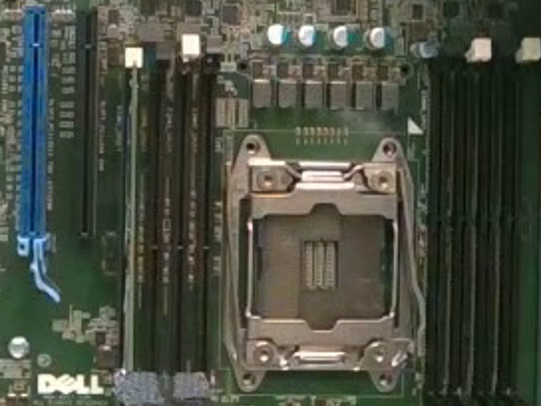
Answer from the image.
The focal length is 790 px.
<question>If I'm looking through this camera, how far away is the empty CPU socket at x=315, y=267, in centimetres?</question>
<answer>33.7</answer>
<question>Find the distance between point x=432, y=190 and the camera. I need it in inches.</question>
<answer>13.5</answer>
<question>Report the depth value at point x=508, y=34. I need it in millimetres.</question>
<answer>343</answer>
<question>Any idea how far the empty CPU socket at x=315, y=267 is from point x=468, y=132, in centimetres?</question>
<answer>8.5</answer>
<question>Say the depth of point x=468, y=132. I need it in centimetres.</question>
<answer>34.3</answer>
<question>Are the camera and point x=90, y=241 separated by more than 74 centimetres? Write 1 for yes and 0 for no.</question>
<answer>0</answer>
